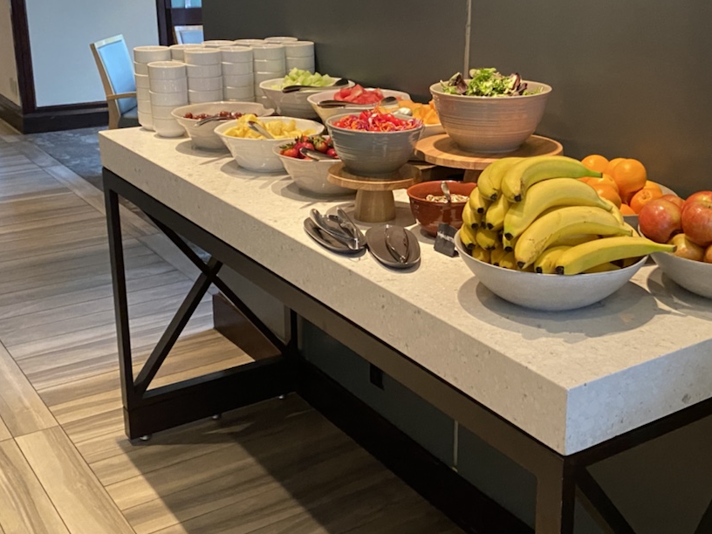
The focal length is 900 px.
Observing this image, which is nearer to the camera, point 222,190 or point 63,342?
point 222,190

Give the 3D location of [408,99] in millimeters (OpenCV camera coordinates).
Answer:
(124, -394, 2095)

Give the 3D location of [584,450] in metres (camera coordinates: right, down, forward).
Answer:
(0.27, 0.22, 1.07)

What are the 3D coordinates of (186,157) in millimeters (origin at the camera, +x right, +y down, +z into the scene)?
(-394, -256, 2098)

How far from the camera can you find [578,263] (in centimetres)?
116

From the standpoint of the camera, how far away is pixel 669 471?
163 centimetres

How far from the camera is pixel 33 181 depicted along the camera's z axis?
206 inches

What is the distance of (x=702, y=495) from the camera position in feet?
5.16

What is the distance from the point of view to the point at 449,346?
47.5 inches

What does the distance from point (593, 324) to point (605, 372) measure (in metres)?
0.14

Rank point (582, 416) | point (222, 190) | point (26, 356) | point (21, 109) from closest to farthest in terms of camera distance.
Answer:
point (582, 416), point (222, 190), point (26, 356), point (21, 109)

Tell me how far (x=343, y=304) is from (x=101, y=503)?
3.76ft

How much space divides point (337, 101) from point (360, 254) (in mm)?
702

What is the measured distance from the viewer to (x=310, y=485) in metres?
2.33

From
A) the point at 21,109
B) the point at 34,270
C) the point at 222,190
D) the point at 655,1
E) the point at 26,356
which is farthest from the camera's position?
the point at 21,109

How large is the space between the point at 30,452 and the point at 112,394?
0.36m

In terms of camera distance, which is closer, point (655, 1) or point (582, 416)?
point (582, 416)

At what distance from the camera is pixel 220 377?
266 centimetres

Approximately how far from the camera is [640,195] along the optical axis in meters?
1.42

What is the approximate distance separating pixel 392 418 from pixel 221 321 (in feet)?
3.46

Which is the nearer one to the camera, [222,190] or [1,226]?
[222,190]

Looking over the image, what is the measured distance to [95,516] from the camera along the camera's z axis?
2.21m

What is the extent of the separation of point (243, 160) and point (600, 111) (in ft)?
2.51
